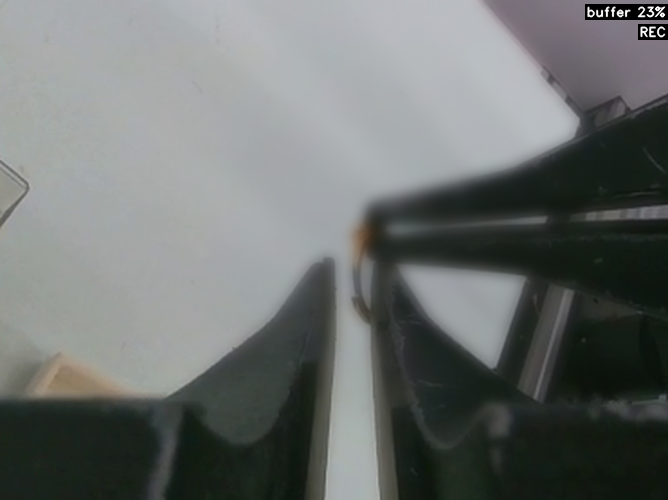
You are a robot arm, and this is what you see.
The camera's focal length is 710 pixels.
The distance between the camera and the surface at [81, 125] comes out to thirty-eight centimetres.
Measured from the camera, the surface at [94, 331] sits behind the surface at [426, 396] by twenty-eight centimetres.
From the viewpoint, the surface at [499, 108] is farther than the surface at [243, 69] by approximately fifteen centimetres.
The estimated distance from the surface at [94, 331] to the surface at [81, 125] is eleven centimetres.
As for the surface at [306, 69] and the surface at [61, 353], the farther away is the surface at [306, 69].
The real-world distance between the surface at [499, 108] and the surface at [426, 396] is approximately fifty-six centimetres.
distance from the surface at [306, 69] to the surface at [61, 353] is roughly twenty-six centimetres
